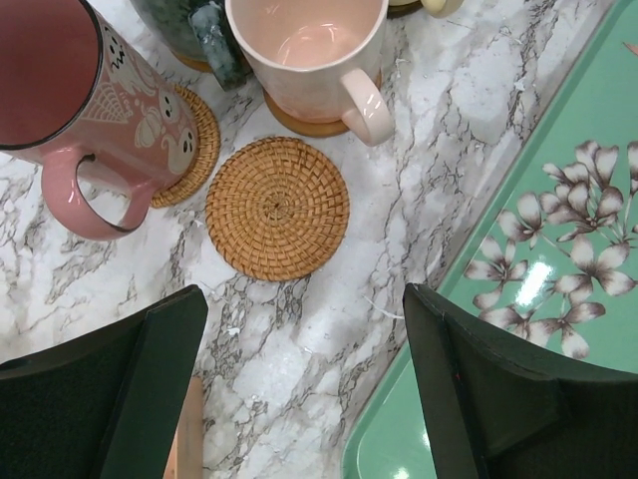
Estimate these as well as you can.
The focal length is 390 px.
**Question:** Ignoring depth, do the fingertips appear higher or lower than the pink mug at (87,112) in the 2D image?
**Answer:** Lower

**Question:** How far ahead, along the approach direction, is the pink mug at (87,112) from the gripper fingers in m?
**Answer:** 0.083 metres

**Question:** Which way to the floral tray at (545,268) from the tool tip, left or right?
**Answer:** Right

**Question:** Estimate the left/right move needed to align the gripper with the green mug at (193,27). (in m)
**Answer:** Left by 0.066 metres

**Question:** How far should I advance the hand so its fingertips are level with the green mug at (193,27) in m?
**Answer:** 0.158 metres

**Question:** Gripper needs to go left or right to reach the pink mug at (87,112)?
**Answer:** Left

